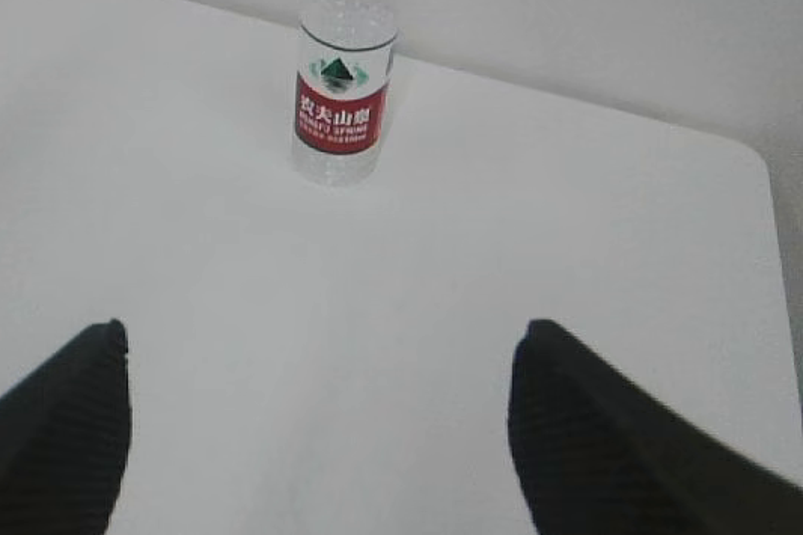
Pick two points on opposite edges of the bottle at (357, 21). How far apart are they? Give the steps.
Real span: about 5.8 cm
Edges: (300, 18), (395, 24)
Span in the image = sqrt((395 - 300)^2 + (24 - 18)^2) = 95 px
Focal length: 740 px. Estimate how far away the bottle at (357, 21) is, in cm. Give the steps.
Distance from the camera = focal length * real span / span in the image = 740 * 5.8 / 95 = 45.2 cm
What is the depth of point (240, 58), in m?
0.626
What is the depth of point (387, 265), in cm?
48.6
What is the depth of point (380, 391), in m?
0.423
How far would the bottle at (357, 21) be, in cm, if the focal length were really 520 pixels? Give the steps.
Distance from the camera = focal length * real span / span in the image = 520 * 5.8 / 95 = 31.7 cm
